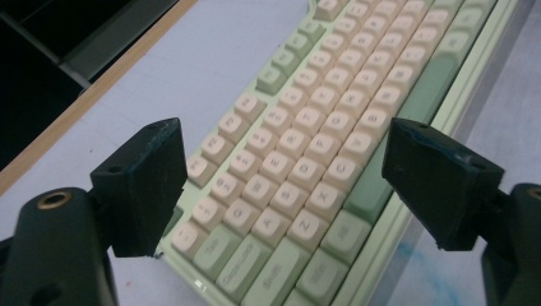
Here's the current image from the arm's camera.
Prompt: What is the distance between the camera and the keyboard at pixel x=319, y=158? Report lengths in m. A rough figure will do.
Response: Maybe 0.16m.

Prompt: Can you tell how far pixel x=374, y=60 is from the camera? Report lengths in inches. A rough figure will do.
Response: I'd estimate 7in.

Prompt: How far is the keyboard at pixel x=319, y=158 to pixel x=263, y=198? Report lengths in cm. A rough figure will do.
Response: Somewhere around 4cm.

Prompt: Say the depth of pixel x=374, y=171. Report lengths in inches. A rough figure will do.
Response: Maybe 6in.

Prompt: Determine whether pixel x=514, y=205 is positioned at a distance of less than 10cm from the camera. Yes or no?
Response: Yes.

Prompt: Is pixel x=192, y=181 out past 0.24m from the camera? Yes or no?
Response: No.

